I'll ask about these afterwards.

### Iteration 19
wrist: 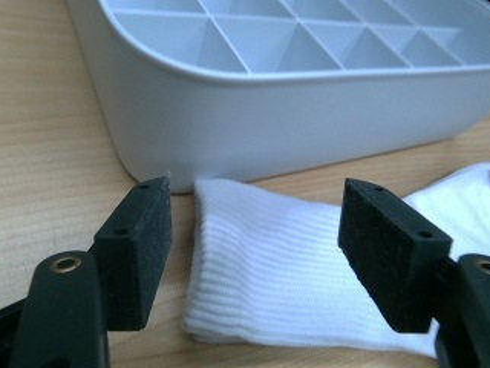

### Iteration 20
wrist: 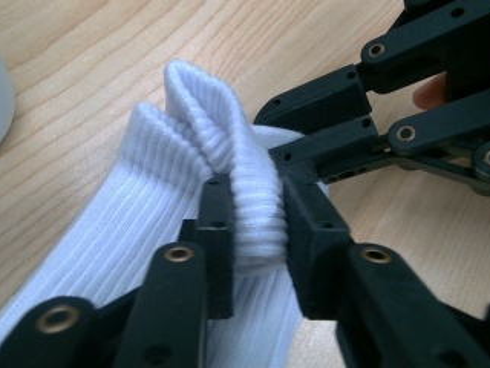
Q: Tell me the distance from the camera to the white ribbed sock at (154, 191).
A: About 18.4 cm.
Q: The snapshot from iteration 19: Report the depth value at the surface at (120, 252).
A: It's about 7.2 cm away.
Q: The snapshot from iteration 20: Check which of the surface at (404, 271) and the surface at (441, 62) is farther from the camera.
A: The farther one is the surface at (441, 62).
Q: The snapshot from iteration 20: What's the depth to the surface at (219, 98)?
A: Depth: 16.4 cm.
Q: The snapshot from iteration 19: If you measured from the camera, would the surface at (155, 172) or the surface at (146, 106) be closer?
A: the surface at (146, 106)
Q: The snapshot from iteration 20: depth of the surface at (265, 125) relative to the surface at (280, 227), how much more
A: 7.9 cm more distance.
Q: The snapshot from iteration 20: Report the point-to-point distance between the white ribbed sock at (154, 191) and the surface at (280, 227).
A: Roughly 9.9 cm in a straight line.
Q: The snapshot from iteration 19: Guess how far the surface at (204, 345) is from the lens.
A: It's about 18.4 cm away.
